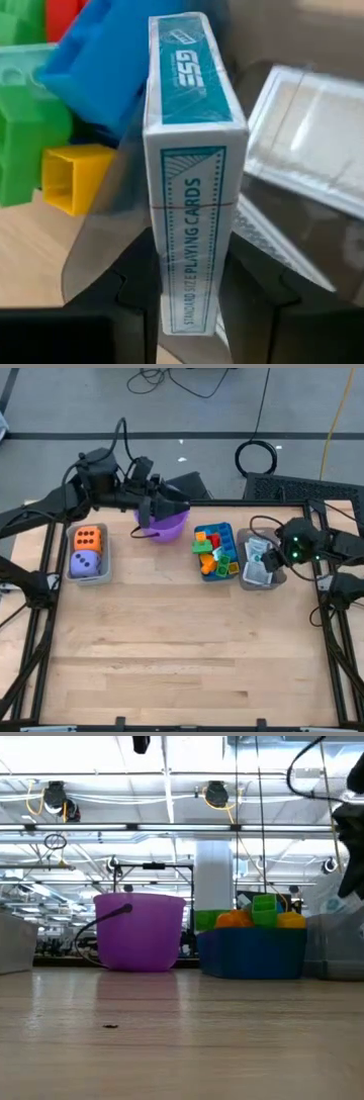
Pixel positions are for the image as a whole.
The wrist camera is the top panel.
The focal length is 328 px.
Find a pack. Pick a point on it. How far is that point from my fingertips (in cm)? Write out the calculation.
Where the fingertips would meet: at (185, 240), depth ≈ 10.9 cm
Pack: at (189, 265), depth ≈ 8.2 cm
Forward = object depth - fingertip depth = 8.2 - 10.9 = -2.7 cm
Right of the fingertips ≈ -0.1 cm
Down from the fingertips ≈ 0.2 cm
Straight-line distance = sqrt(forward^2 + right^2 + down^2) = sqrt((-2.7)^2 + (-0.1)^2 + 0.2^2) = 2.7 cm
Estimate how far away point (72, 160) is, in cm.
17.2
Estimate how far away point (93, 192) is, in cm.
18.1
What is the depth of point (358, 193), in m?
0.165
